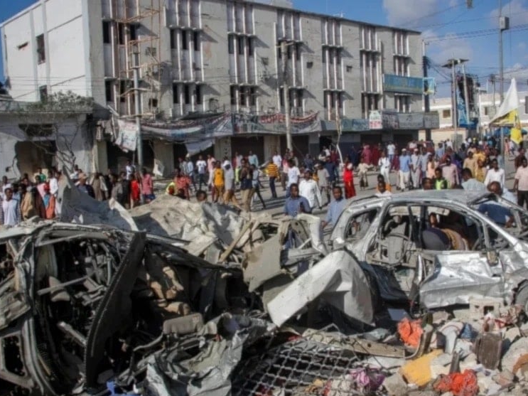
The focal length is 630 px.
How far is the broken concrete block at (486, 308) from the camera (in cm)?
696.5
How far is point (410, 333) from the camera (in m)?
6.641
